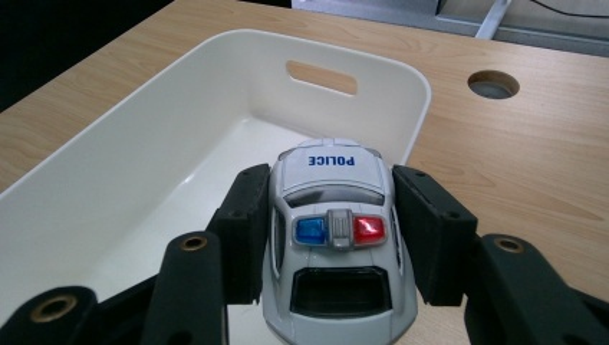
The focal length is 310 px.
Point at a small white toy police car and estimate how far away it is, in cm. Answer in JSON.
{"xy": [339, 293], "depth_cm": 7.8}
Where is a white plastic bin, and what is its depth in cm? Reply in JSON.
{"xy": [128, 190], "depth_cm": 25.6}
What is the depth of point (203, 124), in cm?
29.9
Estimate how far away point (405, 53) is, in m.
0.382
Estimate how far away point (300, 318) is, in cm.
7.4
